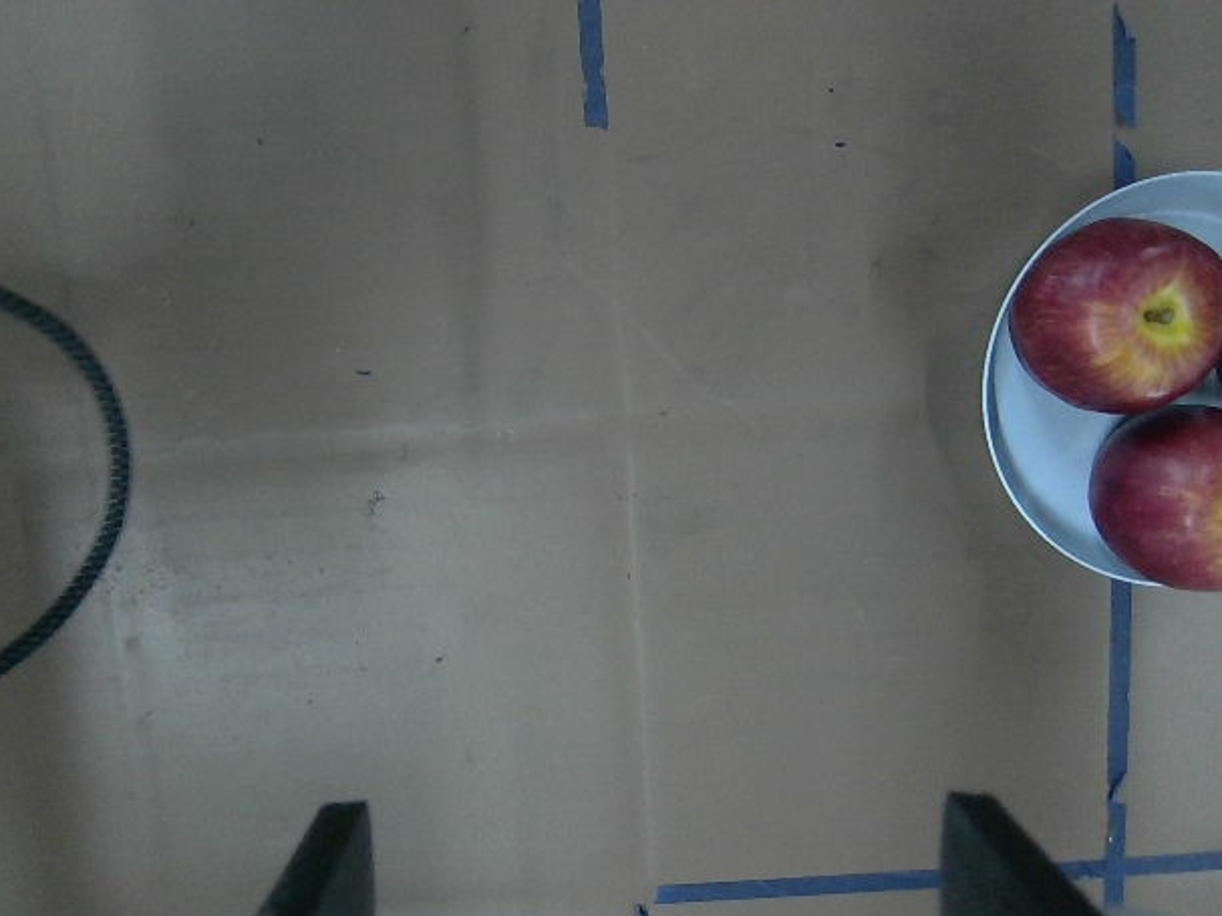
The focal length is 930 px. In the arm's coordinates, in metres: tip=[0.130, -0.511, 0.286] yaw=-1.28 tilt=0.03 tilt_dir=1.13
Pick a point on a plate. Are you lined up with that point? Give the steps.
Plate: at (1045, 441)
Going straight down, the gripper lands at: (622, 560)
Gap right in the image ≈ 0.196 m
Gap up in the image ≈ 0.054 m
Image right, in the arm's axes = (cos(yaw), sin(yaw)) = (cos(-1.28), sin(-1.28)) = (0.287, -0.958)
Image up, in the arm's axes = (-sin(yaw), cos(yaw)) = (0.958, 0.287)
Move = gap right × image right + gap up × image up = 0.196 × (0.287, -0.958) + 0.054 × (0.958, 0.287) = (0.108, -0.172) m
New position = tip + move = (0.130, -0.511) + (0.108, -0.172) = (0.238, -0.683) m
Length of the move = √(0.108² + (-0.172)²) = 0.203 m
Lined up (within 0.02 m)? 0.203 ≥ 0.02, so no
